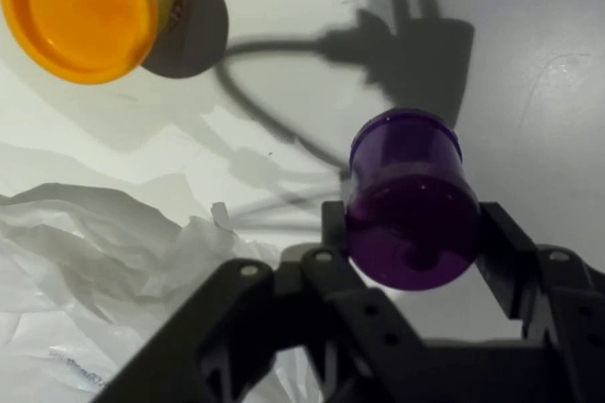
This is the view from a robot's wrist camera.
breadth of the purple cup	3.9 centimetres
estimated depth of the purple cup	14.4 centimetres
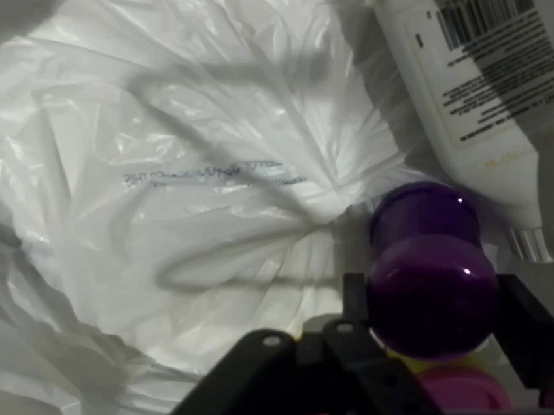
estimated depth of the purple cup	14.3 centimetres
